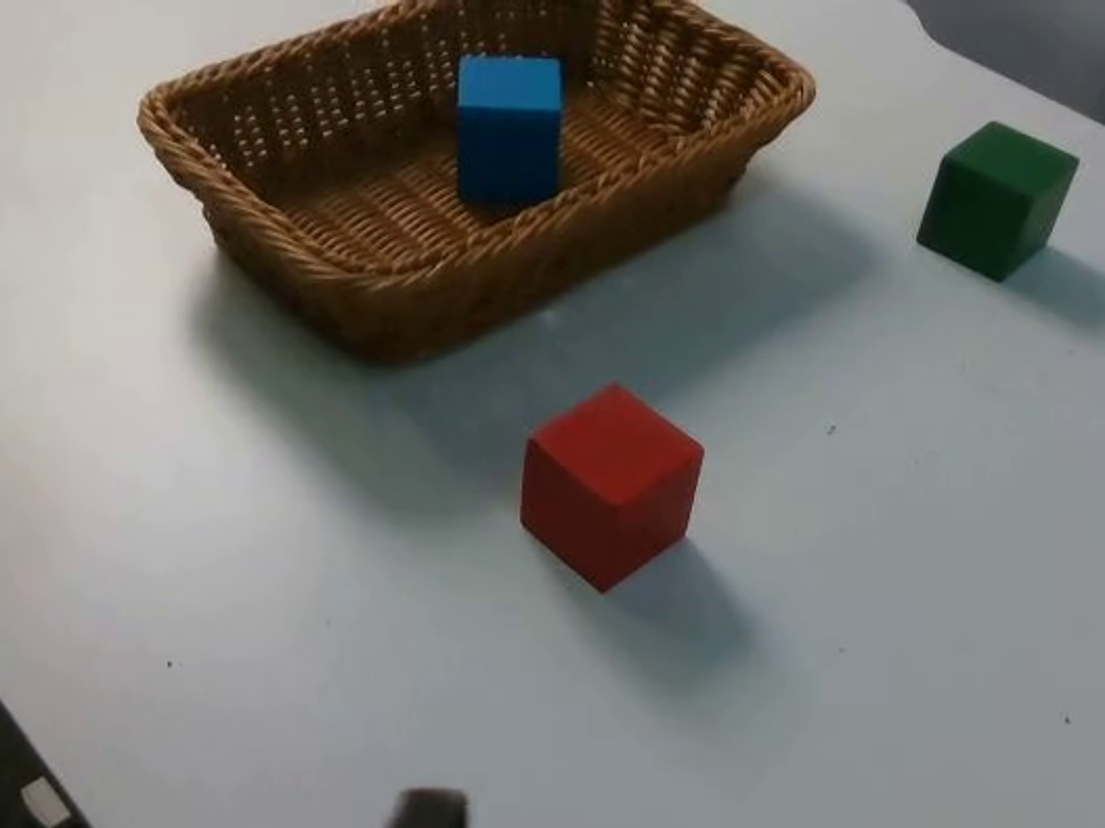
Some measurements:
> How far does the blue cube at [508, 95] extend at its longest, in metres?
around 0.070 m
> Ignore everything else; how wide is the green cube at [997, 200], in metres?
around 0.064 m
> What width must the gripper clear to close on the blue cube at [508, 95], in metres?
around 0.049 m
> Calculate the distance from the blue cube at [508, 95] to the green cube at [997, 200]. (in metres)
around 0.241 m
> Let me know the depth of the green cube at [997, 200]. (in metres)
around 0.623 m
